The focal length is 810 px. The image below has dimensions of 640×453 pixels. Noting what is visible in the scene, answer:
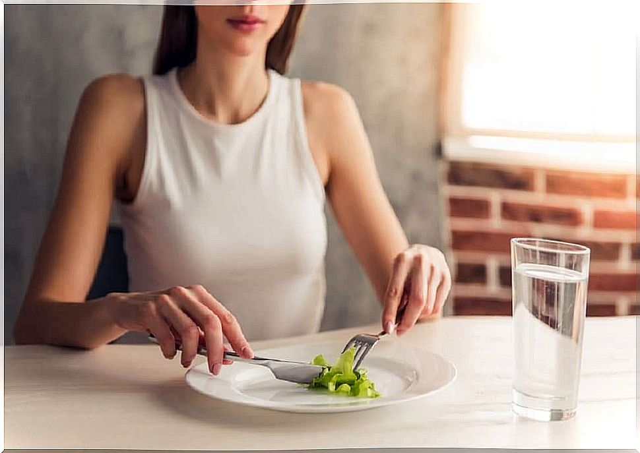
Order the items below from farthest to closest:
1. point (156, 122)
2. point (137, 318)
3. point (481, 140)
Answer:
point (481, 140), point (156, 122), point (137, 318)

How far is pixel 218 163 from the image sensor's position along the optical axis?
911 millimetres

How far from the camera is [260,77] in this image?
38.0 inches

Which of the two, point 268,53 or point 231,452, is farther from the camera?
point 268,53

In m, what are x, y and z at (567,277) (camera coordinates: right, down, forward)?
(0.15, 0.03, 0.50)

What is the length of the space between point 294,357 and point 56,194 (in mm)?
564

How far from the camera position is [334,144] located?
968 mm

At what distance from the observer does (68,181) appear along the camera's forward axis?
82 cm

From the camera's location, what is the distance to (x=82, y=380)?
56cm

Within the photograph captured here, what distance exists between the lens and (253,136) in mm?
936

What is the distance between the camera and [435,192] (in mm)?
1267

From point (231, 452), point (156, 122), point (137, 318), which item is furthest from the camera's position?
point (156, 122)

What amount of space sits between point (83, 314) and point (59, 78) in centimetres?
47

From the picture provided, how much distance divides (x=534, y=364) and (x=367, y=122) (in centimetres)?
74

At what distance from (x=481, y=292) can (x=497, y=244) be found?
0.09 m

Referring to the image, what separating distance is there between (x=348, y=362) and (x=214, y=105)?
0.49 metres

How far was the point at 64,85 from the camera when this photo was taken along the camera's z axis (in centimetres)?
102

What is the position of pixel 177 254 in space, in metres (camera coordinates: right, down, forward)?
(-0.16, 0.03, 0.88)

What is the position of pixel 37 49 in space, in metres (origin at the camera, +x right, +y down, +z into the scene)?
(-0.35, -0.22, 0.99)

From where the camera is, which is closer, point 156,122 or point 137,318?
point 137,318

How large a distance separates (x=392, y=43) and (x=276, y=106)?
32cm

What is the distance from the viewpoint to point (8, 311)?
3.48ft
